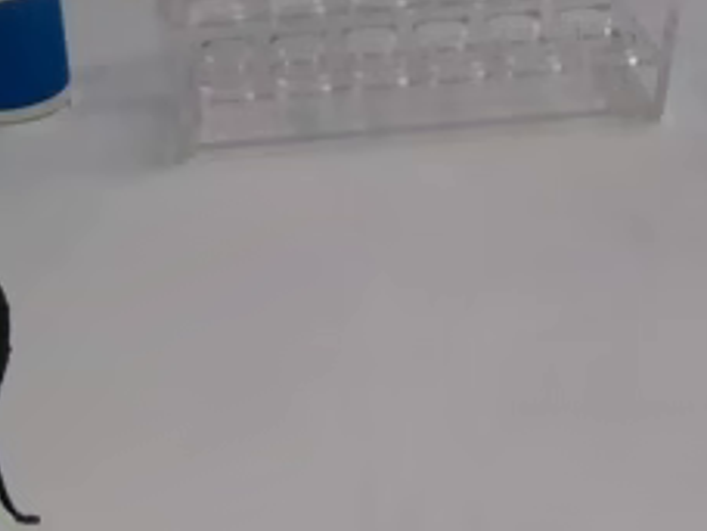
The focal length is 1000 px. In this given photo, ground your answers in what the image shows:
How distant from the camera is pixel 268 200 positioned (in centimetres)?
45.9

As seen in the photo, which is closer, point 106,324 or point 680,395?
point 680,395

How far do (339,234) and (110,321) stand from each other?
10.5 centimetres

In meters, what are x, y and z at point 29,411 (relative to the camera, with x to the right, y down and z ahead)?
(-0.118, 0.053, 0.354)

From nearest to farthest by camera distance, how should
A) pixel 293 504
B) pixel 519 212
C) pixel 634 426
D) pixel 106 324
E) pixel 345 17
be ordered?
pixel 293 504
pixel 634 426
pixel 106 324
pixel 519 212
pixel 345 17

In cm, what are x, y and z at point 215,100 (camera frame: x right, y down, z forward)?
(-6.8, -7.9, 49.3)

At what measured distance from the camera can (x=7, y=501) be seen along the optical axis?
12.44 inches

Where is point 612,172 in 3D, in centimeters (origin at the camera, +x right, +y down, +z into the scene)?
(11.5, -4.1, 46.2)

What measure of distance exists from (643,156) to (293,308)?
18.8 centimetres

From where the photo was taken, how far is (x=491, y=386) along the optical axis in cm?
35.5

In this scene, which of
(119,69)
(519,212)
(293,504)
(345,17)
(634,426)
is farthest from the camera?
(119,69)

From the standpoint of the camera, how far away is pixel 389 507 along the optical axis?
313mm

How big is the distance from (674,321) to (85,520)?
8.81 inches

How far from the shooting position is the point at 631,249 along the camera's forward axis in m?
0.415

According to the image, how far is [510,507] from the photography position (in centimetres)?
31.0

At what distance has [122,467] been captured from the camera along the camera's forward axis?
33.1 cm

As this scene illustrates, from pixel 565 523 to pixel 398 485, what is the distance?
0.053 m

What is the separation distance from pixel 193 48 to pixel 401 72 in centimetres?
9.9

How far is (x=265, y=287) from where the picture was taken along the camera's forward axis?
1.334ft

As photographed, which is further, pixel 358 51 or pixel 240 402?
pixel 358 51

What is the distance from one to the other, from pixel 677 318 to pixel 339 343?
126 mm

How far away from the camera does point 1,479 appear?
325mm

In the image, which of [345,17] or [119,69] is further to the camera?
[119,69]
